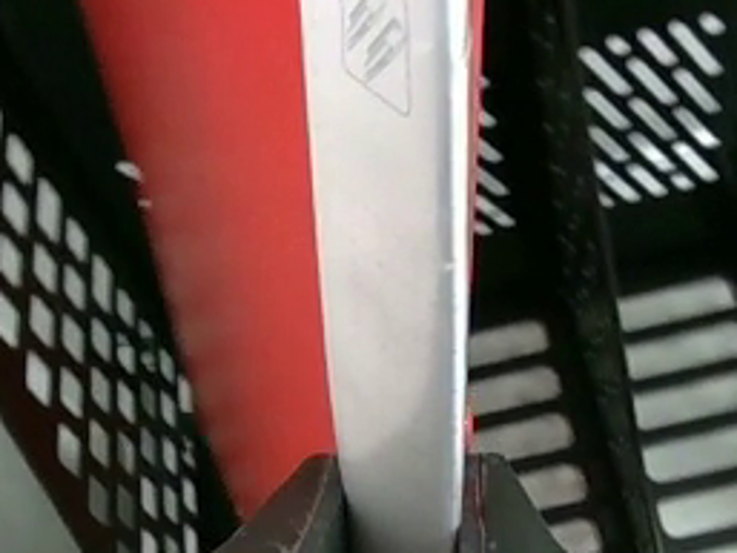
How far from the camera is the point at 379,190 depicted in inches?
3.96

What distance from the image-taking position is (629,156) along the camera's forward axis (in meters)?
0.40

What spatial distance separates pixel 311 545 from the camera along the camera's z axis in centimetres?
10.8

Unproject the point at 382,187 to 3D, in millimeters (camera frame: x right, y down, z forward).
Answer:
(1, -8, 100)

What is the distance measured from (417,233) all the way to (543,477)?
1.082 feet

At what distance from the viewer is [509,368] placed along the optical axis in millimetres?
436

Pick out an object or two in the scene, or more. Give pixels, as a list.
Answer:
- red folder (136,58)

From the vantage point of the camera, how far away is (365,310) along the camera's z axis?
0.11 m

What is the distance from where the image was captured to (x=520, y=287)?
434 millimetres

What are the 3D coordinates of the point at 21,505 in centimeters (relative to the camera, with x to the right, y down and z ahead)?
(-15.1, 10.1, 49.3)

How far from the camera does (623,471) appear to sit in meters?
0.40

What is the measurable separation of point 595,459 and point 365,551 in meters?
0.30

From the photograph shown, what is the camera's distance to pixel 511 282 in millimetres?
433

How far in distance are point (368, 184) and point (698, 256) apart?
36.5 cm

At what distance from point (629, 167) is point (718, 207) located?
0.05 metres
